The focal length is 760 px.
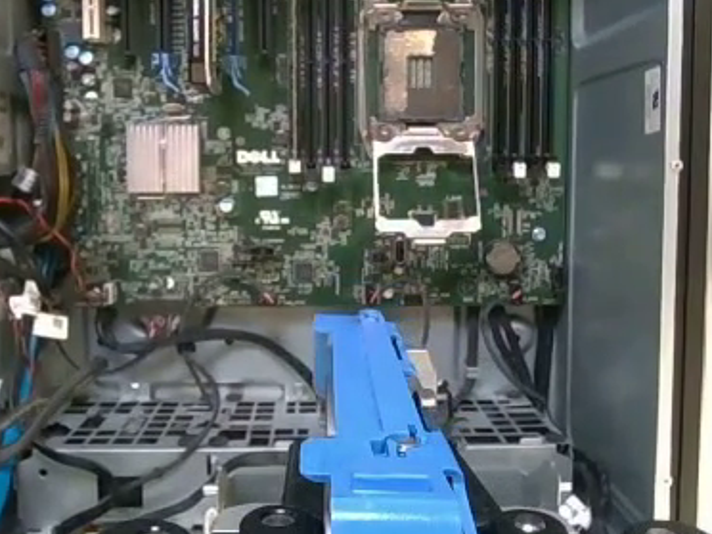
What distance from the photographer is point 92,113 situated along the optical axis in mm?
455

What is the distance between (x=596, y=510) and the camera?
41.3 cm

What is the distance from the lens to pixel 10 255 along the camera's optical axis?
1.333 ft

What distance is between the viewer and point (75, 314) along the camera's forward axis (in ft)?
1.509

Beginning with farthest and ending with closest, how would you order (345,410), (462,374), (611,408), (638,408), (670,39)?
(462,374)
(611,408)
(638,408)
(670,39)
(345,410)

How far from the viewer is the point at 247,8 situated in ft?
1.488

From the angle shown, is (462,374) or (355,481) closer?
(355,481)

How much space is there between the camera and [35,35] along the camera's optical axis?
40.9 cm

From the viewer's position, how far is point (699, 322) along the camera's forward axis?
339mm

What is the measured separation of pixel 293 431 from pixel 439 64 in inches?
9.29

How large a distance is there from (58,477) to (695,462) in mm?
314

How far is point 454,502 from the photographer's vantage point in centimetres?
11.7

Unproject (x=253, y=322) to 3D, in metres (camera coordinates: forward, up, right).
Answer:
(0.488, -0.036, -0.066)

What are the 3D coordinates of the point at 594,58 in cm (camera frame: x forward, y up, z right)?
(43.7, 12.0, 13.6)

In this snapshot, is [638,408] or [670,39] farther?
[638,408]

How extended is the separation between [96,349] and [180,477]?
0.414ft

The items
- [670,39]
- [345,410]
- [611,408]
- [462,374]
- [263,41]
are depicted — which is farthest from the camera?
[462,374]

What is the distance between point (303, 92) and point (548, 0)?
0.160 metres

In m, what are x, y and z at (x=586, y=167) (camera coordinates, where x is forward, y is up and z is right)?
(0.452, 0.059, 0.135)

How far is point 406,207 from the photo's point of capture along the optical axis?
0.475 m

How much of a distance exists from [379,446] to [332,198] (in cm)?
33.4

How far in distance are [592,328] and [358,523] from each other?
0.362 m
